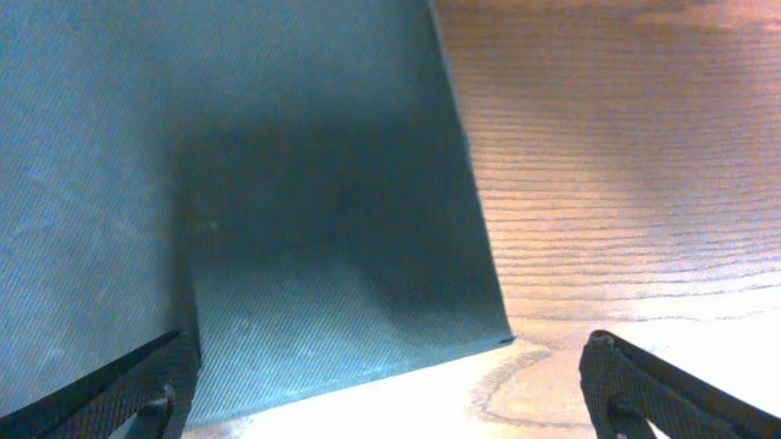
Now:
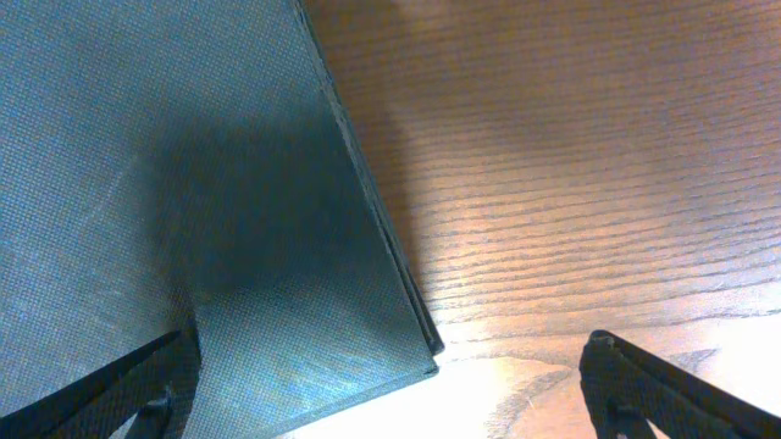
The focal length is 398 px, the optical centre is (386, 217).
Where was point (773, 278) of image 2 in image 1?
[722, 291]
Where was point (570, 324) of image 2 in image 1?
[555, 311]
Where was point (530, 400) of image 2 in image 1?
[512, 374]
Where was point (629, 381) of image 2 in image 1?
on the gripper
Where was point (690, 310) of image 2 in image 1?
[654, 310]
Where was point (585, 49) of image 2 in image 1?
[602, 74]
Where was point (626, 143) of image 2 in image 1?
[624, 160]
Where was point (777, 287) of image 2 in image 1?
[725, 298]
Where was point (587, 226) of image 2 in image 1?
[582, 227]
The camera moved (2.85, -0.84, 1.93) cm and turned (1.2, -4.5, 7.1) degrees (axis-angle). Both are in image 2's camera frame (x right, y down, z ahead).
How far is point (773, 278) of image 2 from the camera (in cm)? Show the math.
Same point in image 1: (722, 291)
Lens distortion: small
With the camera's turn undone = (722, 291) rotated by (-1.2, 4.5, -7.1) degrees = (789, 258)
Shift in y = 258 - 278 = -20 px
Pixels from centre = 258 - 217 = 41 px
Depth = (focal length * move down - pixels from centre * move ahead) / shift = (398 * (-0.84) - 41 * 1.93) / (-20) = (-334.32 - 79.13) / (-20) = -413.45 / (-20) = 20.7 cm
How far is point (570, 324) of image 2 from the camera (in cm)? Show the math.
Same point in image 1: (555, 311)
Lens distortion: small
With the camera's turn undone = (555, 311) rotated by (-1.2, 4.5, -7.1) degrees = (606, 299)
Shift in x = 606 - 570 = 36 px
Pixels from centre = 606 - 386 = 220 px
Depth = (focal length * move right - pixels from centre * move ahead) / shift = (398 * 2.85 - 220 * 1.93) / 36 = (1134.3 - 424.6) / 36 = 709.7 / 36 = 19.7 cm
